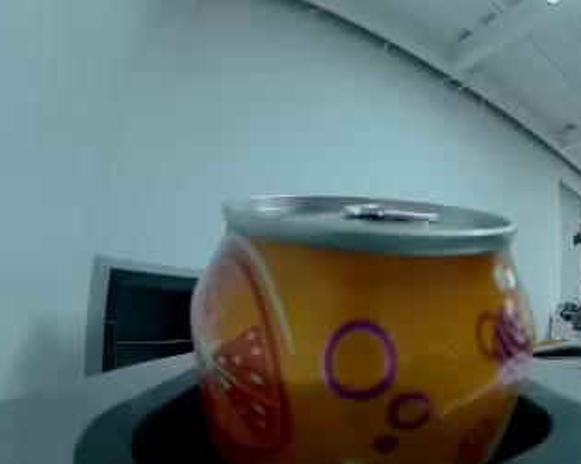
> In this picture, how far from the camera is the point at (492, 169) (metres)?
1.937
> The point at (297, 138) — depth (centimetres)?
152.8
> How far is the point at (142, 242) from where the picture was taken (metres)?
1.277
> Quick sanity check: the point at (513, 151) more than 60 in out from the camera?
Yes.
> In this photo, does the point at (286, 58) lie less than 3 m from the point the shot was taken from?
Yes.
